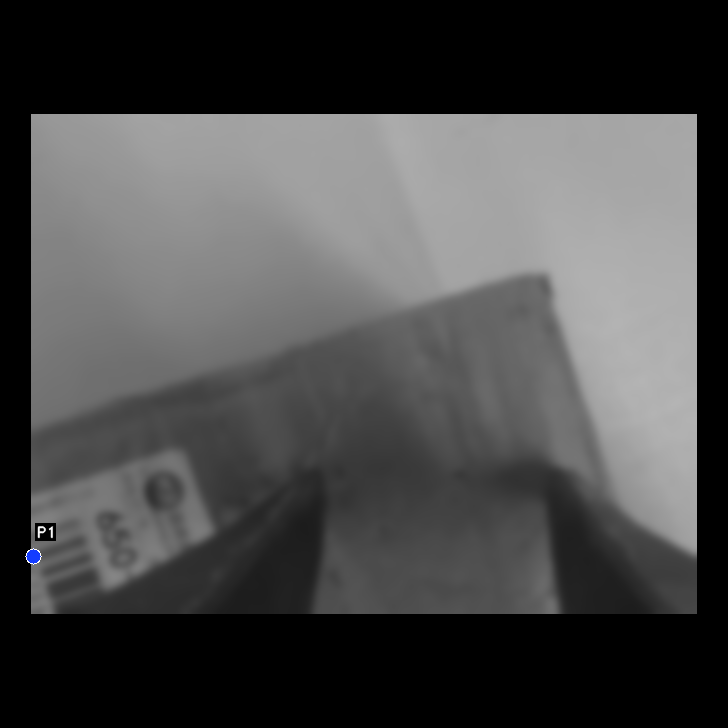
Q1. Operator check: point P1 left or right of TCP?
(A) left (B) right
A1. A

